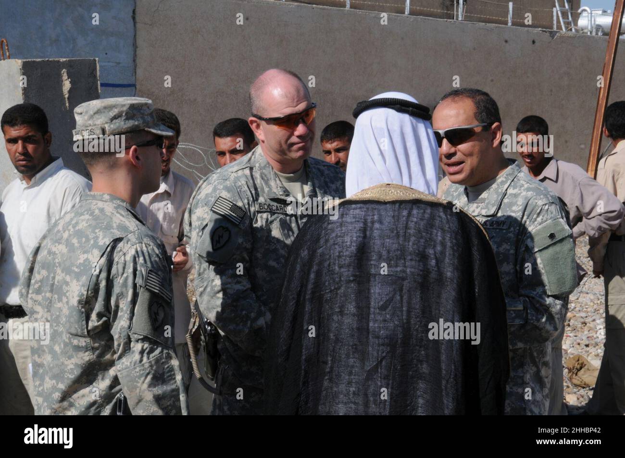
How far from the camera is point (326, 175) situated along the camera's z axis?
3426 mm

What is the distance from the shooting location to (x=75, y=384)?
2301mm

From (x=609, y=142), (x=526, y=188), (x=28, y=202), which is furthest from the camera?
(x=609, y=142)

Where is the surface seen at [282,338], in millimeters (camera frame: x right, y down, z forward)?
(-95, 345, 2193)

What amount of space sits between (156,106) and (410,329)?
380 inches

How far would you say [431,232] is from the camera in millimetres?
2088

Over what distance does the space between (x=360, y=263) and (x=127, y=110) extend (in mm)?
1070

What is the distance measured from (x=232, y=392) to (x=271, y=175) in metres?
1.00

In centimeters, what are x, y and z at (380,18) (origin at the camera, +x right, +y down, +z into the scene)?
(127, -397, 1309)

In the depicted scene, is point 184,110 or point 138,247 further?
point 184,110

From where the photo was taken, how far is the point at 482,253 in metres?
2.11

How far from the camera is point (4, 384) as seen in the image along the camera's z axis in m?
4.03

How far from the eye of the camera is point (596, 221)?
4.91m

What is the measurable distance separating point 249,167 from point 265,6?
955cm

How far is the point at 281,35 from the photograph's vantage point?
482 inches

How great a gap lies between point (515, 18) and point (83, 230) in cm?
1620

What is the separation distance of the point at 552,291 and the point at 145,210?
9.13 ft

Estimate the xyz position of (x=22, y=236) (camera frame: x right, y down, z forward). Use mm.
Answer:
(-1667, 44, 3994)

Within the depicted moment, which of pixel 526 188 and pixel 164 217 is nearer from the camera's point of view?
pixel 526 188

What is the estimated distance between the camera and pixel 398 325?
6.72 ft

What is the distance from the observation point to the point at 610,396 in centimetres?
532

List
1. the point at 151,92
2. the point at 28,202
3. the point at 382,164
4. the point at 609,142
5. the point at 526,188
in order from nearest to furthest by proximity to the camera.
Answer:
the point at 382,164 → the point at 526,188 → the point at 28,202 → the point at 151,92 → the point at 609,142

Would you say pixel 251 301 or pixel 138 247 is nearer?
pixel 138 247
